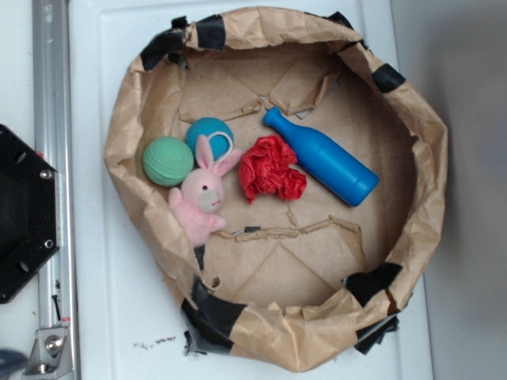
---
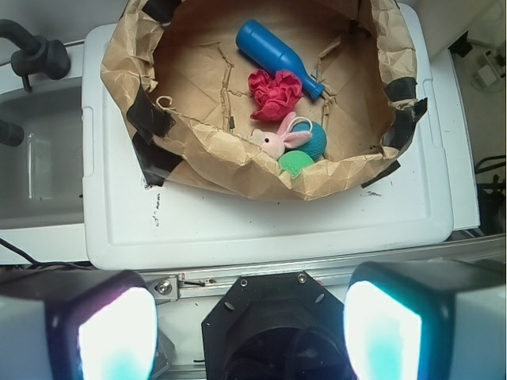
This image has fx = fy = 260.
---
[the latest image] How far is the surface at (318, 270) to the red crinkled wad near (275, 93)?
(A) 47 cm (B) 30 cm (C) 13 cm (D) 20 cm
D
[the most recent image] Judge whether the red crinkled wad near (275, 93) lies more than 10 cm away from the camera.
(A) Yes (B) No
A
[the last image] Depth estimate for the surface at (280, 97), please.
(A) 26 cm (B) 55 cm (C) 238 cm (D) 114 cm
A
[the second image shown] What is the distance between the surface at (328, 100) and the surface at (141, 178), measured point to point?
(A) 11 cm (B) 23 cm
B
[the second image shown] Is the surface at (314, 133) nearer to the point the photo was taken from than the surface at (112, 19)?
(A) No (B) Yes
B
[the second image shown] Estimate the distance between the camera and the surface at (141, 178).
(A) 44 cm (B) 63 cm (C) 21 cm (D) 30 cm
D
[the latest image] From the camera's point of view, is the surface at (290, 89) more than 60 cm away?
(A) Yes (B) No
B
